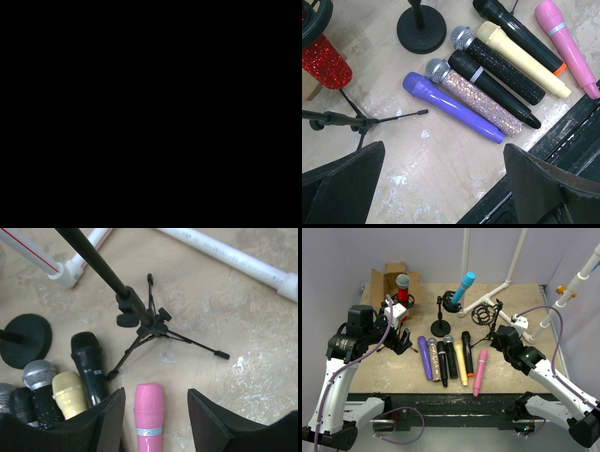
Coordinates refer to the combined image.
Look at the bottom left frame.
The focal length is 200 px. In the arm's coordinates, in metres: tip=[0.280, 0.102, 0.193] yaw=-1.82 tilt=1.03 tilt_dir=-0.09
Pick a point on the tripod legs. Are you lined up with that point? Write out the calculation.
Tripod legs: at (163, 333)
Where the gripper would land, going straight down: (186, 396)
Offset right in the image: about -0.023 m
Offset up in the image: about 0.086 m
Image right, in the arm's axes = (cos(yaw), sin(yaw)) = (cos(-1.82), sin(-1.82)) = (-0.247, -0.969)
Image up, in the arm's axes = (-sin(yaw), cos(yaw)) = (0.969, -0.247)
Move = offset right * image right + offset up * image up = -0.023 * (-0.247, -0.969) + 0.086 * (0.969, -0.247) = (0.089, 0.001) m
Goal = tip + move = (0.280, 0.102) + (0.089, 0.001) = (0.369, 0.103) m
Distance to move = sqrt(0.089^2 + 0.001^2) = 0.089 m
Lined up (within 0.02 m)? 0.089 >= 0.02, so no
